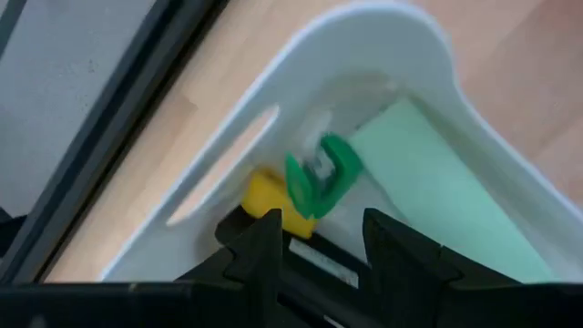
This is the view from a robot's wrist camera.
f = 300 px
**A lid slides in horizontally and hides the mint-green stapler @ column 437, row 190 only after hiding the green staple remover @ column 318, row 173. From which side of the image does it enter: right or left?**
Left

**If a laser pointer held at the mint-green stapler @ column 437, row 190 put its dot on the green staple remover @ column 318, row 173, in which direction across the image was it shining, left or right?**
Left

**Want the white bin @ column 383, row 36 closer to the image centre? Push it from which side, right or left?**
Right

